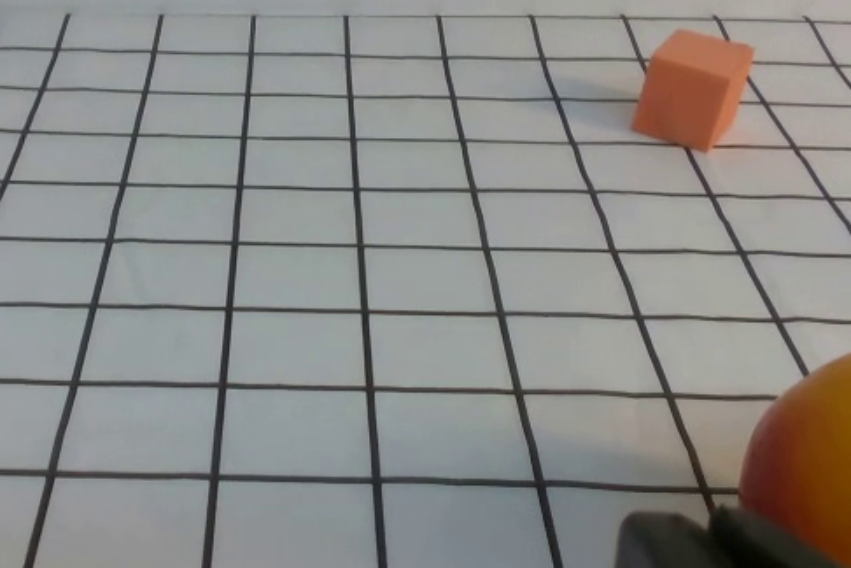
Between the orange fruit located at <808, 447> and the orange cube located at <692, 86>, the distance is 27 cm.
